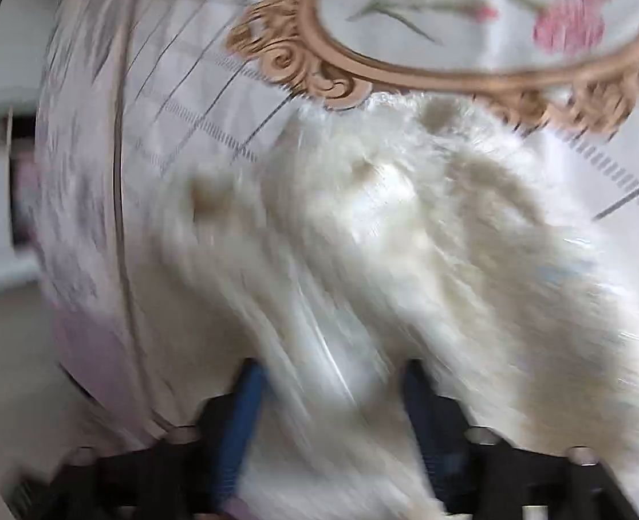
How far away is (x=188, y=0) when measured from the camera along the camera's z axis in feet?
0.592

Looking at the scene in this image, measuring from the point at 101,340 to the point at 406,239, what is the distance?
0.360 metres

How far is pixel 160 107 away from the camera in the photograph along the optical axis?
0.205m

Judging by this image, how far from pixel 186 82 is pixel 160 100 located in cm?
2.8

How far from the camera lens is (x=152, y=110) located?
0.688 ft

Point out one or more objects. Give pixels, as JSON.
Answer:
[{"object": "garment", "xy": [391, 261]}]

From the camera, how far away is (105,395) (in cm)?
38.1

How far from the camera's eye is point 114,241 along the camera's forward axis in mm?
263

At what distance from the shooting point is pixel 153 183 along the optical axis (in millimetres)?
218

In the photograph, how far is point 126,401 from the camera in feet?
1.083

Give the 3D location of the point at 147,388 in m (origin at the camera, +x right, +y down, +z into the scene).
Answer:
(-0.156, 0.113, 0.280)

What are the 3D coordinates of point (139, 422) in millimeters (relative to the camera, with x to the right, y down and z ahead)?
(-197, 172, 323)

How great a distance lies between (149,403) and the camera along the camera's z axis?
287 millimetres
